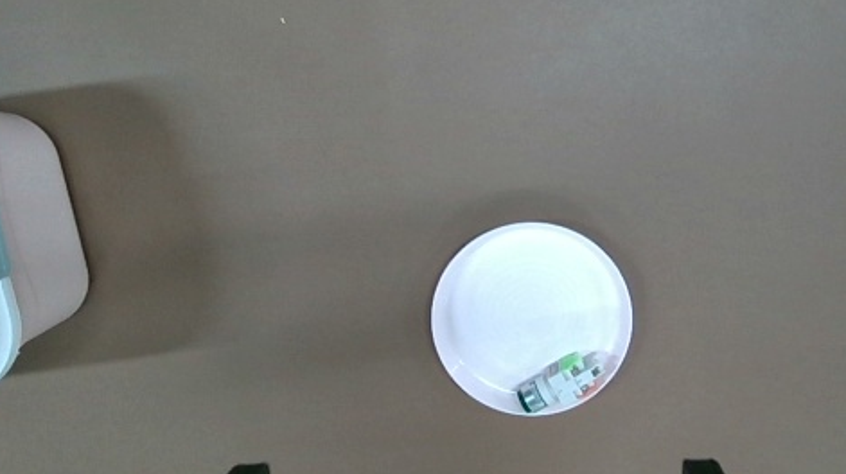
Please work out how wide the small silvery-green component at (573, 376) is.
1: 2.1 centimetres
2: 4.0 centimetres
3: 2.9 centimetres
2: 4.0 centimetres
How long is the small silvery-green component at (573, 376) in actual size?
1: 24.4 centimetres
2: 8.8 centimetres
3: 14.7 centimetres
2: 8.8 centimetres
